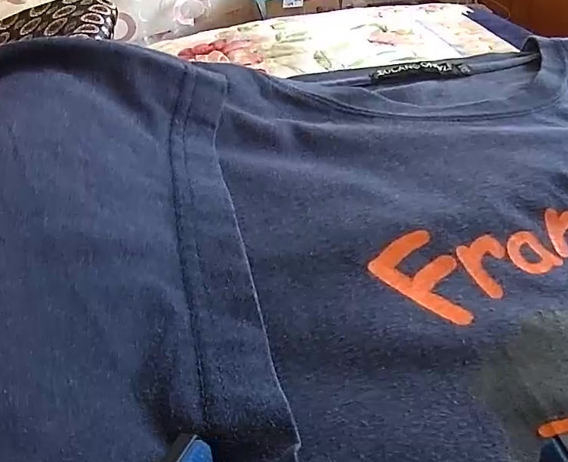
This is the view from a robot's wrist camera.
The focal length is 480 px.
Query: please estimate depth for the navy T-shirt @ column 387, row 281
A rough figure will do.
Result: Its depth is about 15 cm.
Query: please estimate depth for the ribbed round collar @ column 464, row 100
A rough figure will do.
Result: Its depth is about 24 cm.
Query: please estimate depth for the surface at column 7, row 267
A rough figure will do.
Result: Its depth is about 11 cm.
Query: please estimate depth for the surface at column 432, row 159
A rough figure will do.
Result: Its depth is about 20 cm.
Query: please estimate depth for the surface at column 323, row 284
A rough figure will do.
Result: Its depth is about 15 cm.
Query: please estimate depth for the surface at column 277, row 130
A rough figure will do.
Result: Its depth is about 21 cm.
